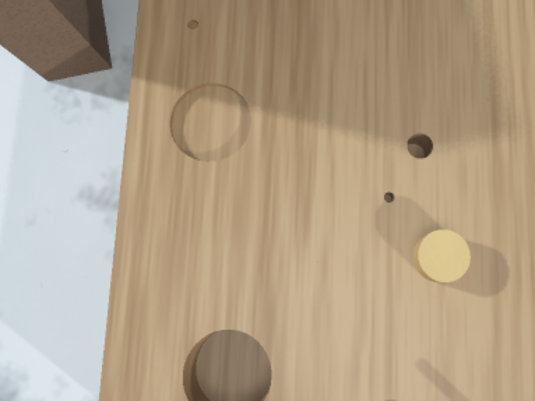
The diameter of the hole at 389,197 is 0.5 centimetres.
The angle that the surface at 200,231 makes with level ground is 0°.
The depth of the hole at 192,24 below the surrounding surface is 0.3 centimetres.
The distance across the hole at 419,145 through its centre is 1.2 centimetres.
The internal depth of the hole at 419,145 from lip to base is 2.2 centimetres.
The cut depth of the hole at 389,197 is 1.0 centimetres.
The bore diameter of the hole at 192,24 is 0.5 centimetres.
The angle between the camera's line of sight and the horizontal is 81°.
